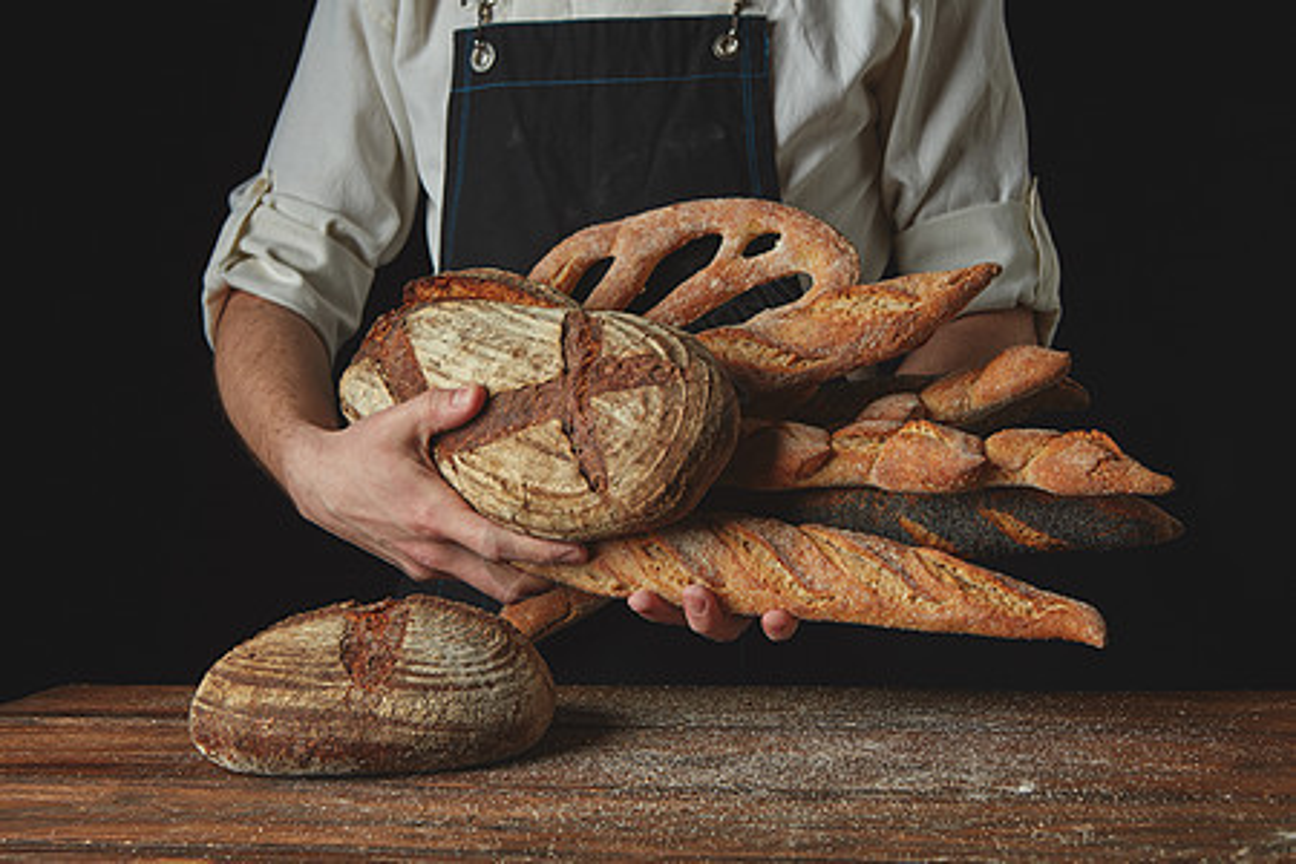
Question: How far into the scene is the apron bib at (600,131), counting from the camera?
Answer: ~1.52 m

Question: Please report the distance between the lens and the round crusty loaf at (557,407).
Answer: ~1.22 m

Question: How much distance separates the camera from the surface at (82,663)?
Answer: ~2.04 m

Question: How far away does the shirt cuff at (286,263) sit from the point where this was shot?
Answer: ~1.63 m

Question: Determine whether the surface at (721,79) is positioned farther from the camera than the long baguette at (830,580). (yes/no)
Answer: yes

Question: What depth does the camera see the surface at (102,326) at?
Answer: ~2.09 m

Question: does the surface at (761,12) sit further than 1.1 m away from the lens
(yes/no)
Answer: yes

